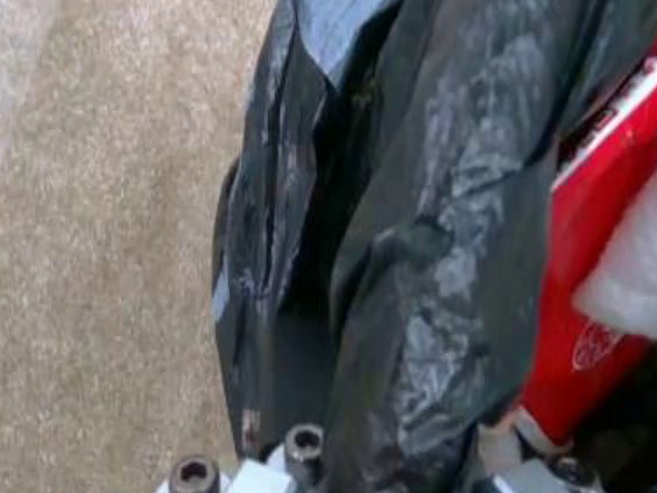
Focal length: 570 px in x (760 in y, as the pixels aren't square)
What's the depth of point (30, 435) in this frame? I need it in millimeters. 312 mm from the camera.
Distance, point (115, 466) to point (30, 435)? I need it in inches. Somewhere around 2.0 in.
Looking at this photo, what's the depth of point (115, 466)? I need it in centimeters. 32.3 cm from the camera.
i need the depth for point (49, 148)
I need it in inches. It's roughly 14.3 in from the lens.
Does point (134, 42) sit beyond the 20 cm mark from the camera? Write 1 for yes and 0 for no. 1
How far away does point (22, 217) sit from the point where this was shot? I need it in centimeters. Maybe 34.6 cm.
